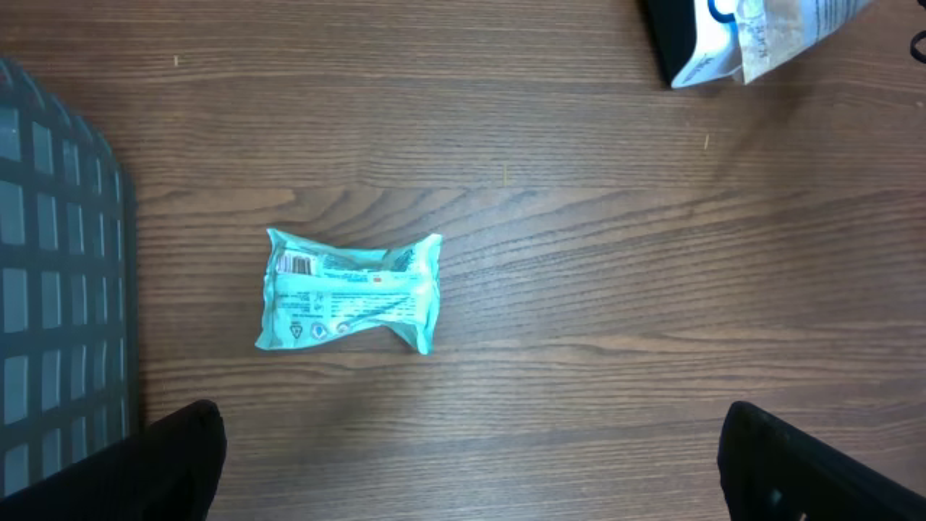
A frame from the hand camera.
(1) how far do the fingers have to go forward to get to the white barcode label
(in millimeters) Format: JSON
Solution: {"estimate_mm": 217}
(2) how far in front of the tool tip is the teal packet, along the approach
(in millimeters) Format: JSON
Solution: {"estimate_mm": 207}
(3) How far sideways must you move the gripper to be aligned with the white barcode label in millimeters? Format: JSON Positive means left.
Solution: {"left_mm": 117}
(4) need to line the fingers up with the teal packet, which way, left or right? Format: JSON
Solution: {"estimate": "left"}
